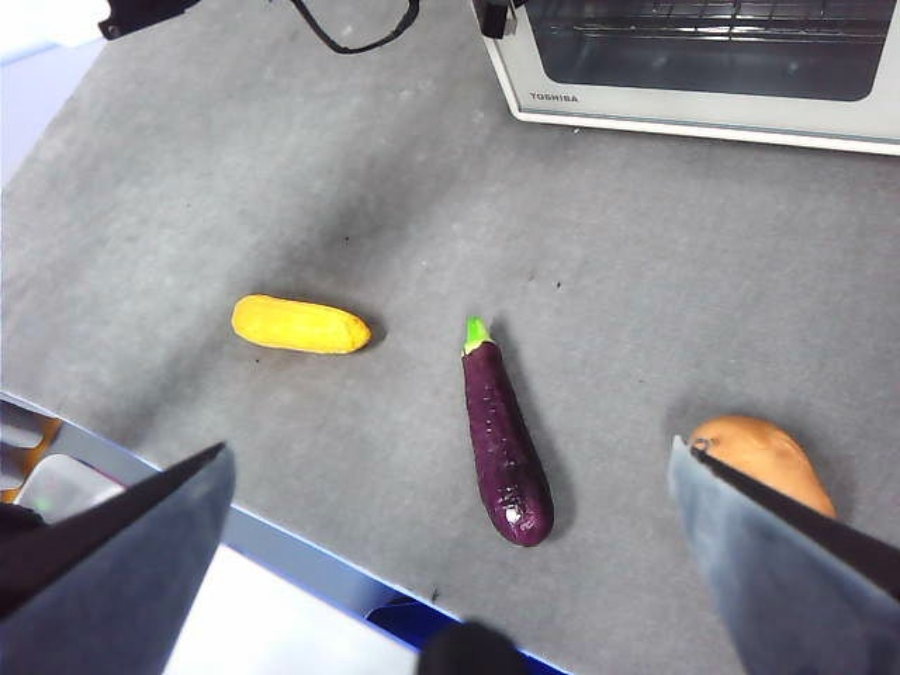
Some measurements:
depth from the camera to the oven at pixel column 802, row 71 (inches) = 15.8
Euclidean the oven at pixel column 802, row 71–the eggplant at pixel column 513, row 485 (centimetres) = 32.1
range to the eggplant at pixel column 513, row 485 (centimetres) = 40.8
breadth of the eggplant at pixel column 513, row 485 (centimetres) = 3.8
